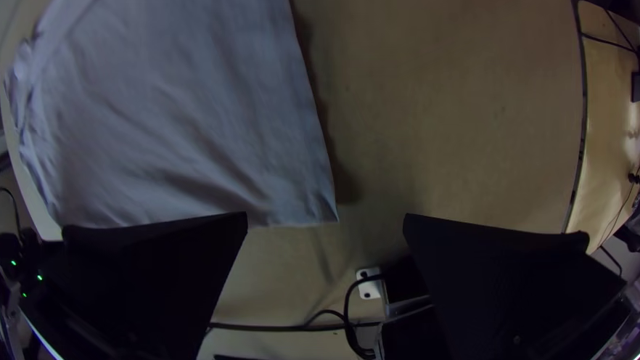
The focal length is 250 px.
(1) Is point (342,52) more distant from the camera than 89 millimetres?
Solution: yes
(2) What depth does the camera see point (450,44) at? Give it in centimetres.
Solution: 16 centimetres
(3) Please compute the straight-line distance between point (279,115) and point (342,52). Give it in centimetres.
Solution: 7 centimetres
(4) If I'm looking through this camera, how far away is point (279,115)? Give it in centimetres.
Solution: 19 centimetres
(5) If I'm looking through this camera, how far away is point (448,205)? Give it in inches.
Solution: 9 inches
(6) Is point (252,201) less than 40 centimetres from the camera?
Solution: yes
